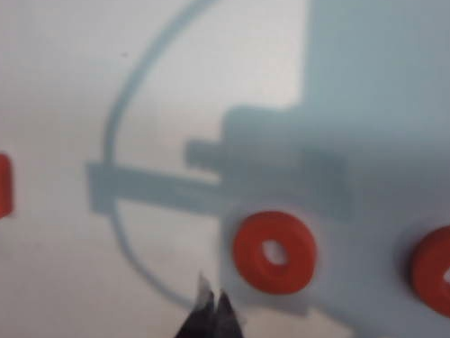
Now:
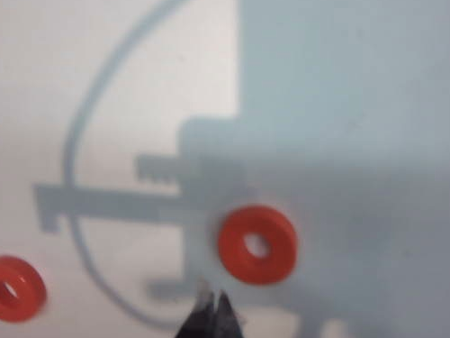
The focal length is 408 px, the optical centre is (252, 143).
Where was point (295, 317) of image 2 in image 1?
out of view
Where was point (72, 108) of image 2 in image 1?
hidden
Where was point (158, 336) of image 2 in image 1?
out of view
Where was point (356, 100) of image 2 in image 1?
out of view
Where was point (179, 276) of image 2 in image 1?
out of view
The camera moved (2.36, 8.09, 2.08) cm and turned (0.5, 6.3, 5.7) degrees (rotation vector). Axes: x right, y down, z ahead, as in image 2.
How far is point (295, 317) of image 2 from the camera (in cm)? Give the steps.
Match in image 1: out of view, so can't triangulate
Depth by eye ≈ 13.7 cm
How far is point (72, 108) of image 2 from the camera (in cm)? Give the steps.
Match in image 1: hidden, so can't triangulate
Depth by eye ≈ 12.2 cm
